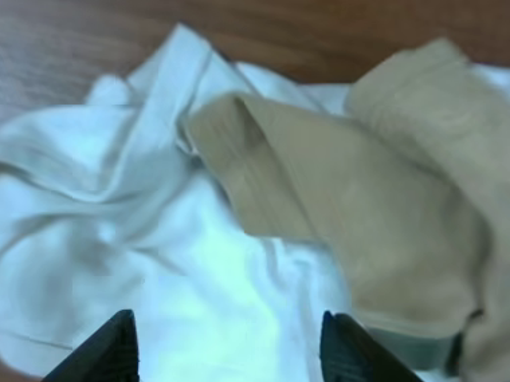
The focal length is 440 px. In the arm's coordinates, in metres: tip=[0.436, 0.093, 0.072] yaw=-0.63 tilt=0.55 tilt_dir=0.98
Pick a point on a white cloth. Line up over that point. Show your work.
White cloth: pixel (81, 196)
Where the gripper would land: (244, 286)
Offset right in the image ≈ -0.059 m
Offset up in the image ≈ 0.033 m
Image right, in the arm's axes = (cos(yaw), sin(yaw)) = (cos(-0.63), sin(-0.63)) = (0.808, -0.589)
Image up, in the arm's axes = (-sin(yaw), cos(yaw)) = (0.589, 0.808)
Move = offset right × image right + offset up × image up = -0.059 × (0.808, -0.589) + 0.033 × (0.589, 0.808) = (-0.028, 0.061) m
Target = tip + move = (0.436, 0.093) + (-0.028, 0.061) = (0.408, 0.154) m
Length of the move = √((-0.028)² + 0.061²) = 0.067 m
Lined up to begin with (within 0.02 m)? 0.067 ≥ 0.02, so no
